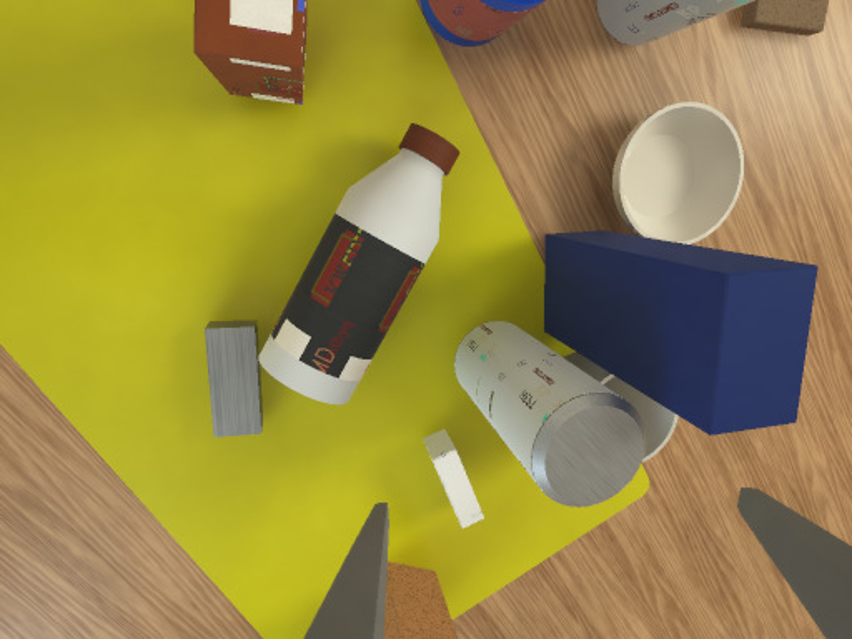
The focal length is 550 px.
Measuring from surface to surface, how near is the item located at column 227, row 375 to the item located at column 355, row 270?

about 0.4 cm

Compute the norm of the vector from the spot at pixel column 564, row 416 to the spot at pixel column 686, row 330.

about 5.9 cm

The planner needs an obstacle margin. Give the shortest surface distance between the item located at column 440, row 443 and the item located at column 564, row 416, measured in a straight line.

about 2.9 cm

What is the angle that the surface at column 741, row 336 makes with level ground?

about 0°

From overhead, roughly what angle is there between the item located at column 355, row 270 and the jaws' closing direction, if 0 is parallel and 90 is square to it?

about 58°

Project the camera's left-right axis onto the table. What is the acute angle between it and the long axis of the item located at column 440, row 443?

about 69°

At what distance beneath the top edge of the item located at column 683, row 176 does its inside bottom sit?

about 2.3 cm

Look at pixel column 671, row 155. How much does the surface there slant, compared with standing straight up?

about 90°

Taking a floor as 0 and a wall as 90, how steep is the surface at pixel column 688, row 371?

about 90°

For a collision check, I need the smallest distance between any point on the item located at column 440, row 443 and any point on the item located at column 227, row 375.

about 10.1 cm

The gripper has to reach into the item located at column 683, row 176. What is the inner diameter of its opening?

about 7.8 cm

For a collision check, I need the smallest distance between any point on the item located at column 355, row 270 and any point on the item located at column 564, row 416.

about 5.2 cm

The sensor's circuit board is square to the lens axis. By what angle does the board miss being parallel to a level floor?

about 18°

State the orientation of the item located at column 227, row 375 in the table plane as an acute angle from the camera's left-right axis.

about 89°

